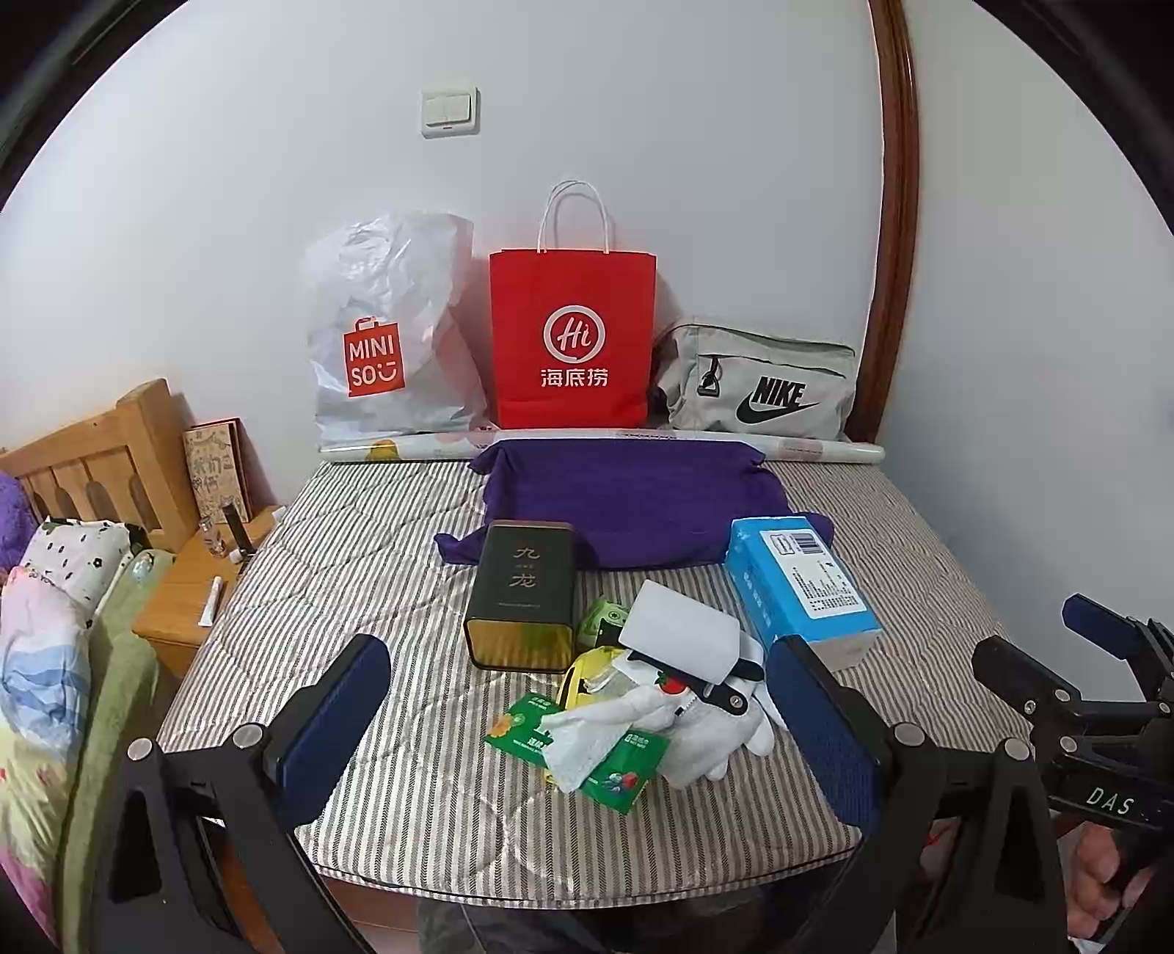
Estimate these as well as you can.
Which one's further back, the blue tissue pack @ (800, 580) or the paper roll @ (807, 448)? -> the paper roll
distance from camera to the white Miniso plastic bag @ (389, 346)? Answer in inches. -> 20.4 in
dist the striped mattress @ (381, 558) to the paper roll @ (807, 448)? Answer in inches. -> 24.0 in
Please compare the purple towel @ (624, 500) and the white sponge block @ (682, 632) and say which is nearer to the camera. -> the white sponge block
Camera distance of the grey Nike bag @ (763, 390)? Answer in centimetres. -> 62.2 cm
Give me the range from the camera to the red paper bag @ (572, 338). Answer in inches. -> 23.5 in
